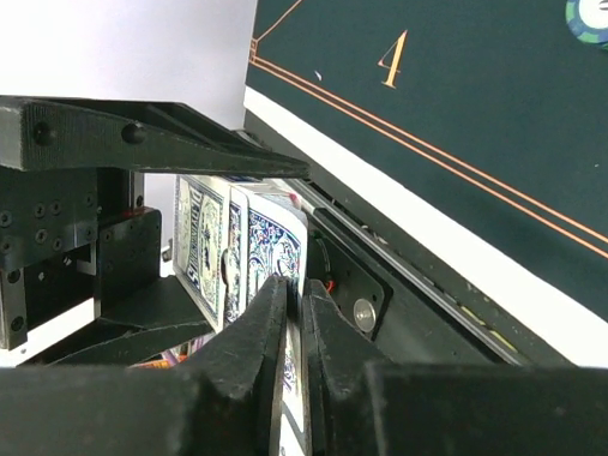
Give the depth of the point at x=294, y=226 relative to the camera. I need it in cm. Number only.

13.8

Depth estimate for the point at x=187, y=277, please. I need it in cm. Number only.

22.9

Find the distance between the point at x=605, y=45 and the camera. I need it in cm. Number only.

22.3

I'm wondering how far the point at x=294, y=226 is from the point at x=299, y=269. I need it in cm. Number only.

1.3

Please tell me the depth of the point at x=4, y=201 as seen from the camera. I need it in cm. Number only.

15.8

Tell me the distance between the camera and the point at x=426, y=64. I need it in cm. Number only.

35.2

Given the point at x=205, y=66 and the point at x=299, y=269, return the one closer to the camera.

point at x=299, y=269

Could you tell me how far apart the point at x=426, y=64 and the point at x=605, y=45 really are, in cm? Number only.

14.3

